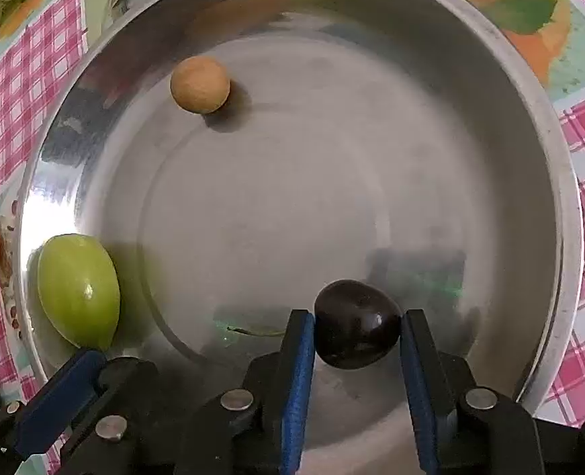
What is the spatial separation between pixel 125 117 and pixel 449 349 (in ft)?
0.57

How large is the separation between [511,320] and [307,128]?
0.10 meters

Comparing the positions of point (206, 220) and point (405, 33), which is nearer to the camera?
point (405, 33)

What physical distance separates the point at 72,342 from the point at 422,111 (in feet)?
0.57

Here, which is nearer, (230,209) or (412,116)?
(412,116)

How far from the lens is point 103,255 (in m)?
0.17

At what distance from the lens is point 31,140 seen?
0.22 meters

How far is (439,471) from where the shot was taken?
0.06 m

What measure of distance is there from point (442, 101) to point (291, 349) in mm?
98

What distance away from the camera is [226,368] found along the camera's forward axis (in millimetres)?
160

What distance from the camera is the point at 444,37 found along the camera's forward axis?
120 millimetres

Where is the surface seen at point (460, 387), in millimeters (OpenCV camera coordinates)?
(36, 34, 82)

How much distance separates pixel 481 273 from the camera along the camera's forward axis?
12.6 cm

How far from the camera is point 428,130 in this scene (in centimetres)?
13.8

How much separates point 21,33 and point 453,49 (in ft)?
1.05

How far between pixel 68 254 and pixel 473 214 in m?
0.16

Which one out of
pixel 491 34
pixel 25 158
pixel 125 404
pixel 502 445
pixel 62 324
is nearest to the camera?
pixel 502 445

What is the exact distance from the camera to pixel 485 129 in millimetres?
120

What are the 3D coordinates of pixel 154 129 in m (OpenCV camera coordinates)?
(-0.067, -0.050, 0.183)

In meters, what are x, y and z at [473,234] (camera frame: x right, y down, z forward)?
(0.061, 0.000, 0.129)

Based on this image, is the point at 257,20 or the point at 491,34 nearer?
the point at 491,34

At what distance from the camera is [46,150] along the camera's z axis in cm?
17.2

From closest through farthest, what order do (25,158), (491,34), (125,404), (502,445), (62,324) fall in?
(502,445) < (491,34) < (125,404) < (62,324) < (25,158)
